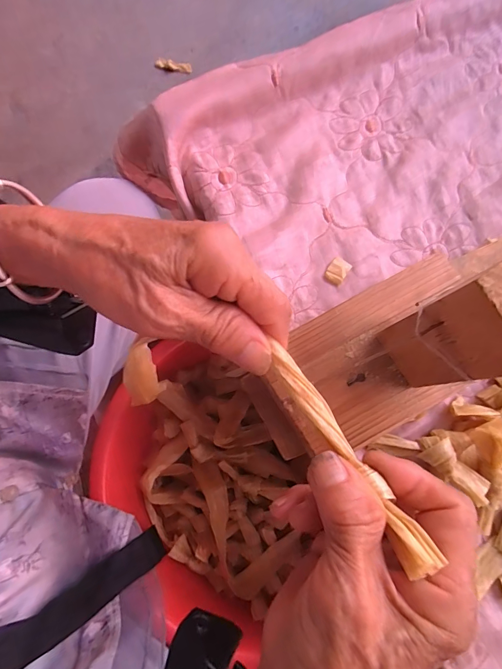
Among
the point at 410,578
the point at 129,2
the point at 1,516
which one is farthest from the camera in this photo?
the point at 129,2

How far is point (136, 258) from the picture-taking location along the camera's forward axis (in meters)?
0.148

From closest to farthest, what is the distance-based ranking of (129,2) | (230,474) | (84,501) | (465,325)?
(465,325) → (84,501) → (230,474) → (129,2)

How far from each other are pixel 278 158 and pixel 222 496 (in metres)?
0.333

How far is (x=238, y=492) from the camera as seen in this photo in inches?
15.69

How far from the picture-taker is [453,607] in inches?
5.32

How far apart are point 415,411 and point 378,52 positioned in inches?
12.39

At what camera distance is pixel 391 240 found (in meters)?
0.309

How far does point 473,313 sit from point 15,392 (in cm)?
30.6

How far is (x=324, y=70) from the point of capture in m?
0.326

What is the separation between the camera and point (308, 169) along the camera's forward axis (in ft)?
1.034

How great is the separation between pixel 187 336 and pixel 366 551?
110 mm

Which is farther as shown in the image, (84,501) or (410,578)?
(84,501)

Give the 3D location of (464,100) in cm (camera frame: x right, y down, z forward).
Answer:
(19.4, -21.4, 33.8)

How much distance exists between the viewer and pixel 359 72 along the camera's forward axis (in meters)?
0.335

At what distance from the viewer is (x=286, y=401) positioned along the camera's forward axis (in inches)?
9.35

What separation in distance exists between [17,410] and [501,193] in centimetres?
43.4

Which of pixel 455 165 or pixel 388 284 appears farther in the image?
pixel 455 165

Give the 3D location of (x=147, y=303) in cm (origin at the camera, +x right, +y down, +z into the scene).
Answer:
(-4.2, -1.3, 15.0)

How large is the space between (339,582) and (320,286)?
0.209 meters

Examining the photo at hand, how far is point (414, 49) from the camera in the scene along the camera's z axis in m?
0.337

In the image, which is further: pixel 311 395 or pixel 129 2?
pixel 129 2

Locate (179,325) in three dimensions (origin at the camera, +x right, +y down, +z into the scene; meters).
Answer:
(-0.030, -0.004, 0.155)
